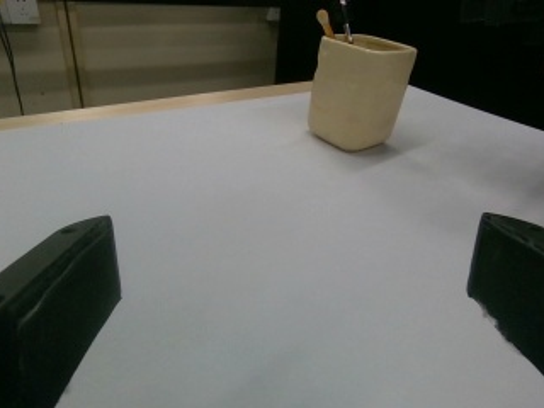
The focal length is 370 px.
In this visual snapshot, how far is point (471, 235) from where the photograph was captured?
313mm

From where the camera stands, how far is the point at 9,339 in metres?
0.053

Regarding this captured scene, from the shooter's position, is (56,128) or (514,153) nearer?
(56,128)

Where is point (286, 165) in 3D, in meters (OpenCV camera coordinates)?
(0.014, -0.039, 0.376)

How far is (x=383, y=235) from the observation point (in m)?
0.297

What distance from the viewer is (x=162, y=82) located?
5.196ft

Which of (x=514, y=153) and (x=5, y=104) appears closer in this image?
(x=514, y=153)

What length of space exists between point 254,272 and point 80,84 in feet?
4.719

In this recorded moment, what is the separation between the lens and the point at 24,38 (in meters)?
1.184

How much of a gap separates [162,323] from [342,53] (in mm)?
308

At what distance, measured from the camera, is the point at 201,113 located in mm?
466

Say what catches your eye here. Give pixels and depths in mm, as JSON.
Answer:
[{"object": "cup", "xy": [359, 90], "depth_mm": 377}]

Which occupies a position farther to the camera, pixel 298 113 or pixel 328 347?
pixel 298 113

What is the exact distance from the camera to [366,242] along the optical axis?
287 mm

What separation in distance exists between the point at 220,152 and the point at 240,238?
14.1 centimetres

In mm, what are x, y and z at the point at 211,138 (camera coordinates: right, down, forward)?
(-67, -73, 409)

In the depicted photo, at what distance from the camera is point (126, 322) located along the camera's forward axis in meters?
0.198

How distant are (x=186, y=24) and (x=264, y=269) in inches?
60.74
